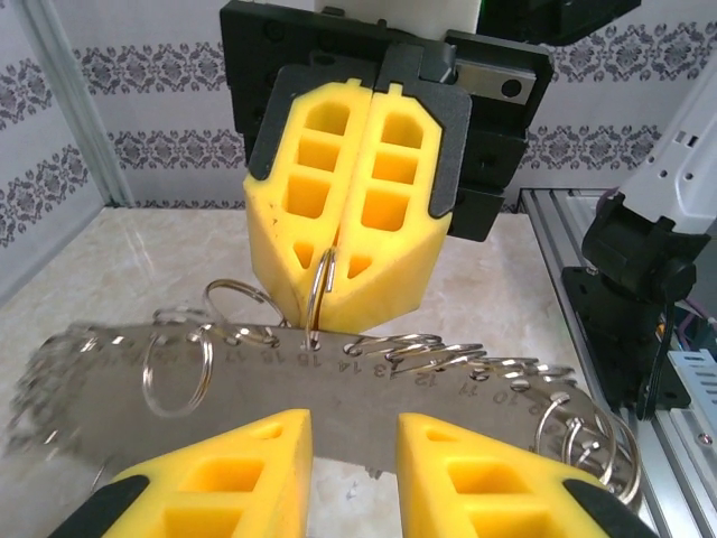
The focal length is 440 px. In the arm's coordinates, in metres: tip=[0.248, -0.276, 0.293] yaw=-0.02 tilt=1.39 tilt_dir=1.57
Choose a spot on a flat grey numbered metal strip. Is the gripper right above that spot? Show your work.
Flat grey numbered metal strip: pixel (225, 388)
Where the gripper would land: (358, 463)
Gap right in the picture ≈ -0.030 m
Gap up in the picture ≈ 0.012 m
Picture right, in the arm's axes = (cos(yaw), sin(yaw)) = (cos(-0.02), sin(-0.02)) = (1.000, -0.020)
Picture up, in the arm's axes = (-sin(yaw), cos(yaw)) = (0.020, 1.000)
Move = gap right * picture right + gap up * picture up = -0.030 * (1.000, -0.020) + 0.012 * (0.020, 1.000) = (-0.030, 0.013) m
Target = tip + move = (0.248, -0.276) + (-0.030, 0.013) = (0.218, -0.263) m
Distance to move = sqrt((-0.030)^2 + 0.013^2) = 0.033 m
Lined up (within 0.02 m)? 0.033 >= 0.02, so no
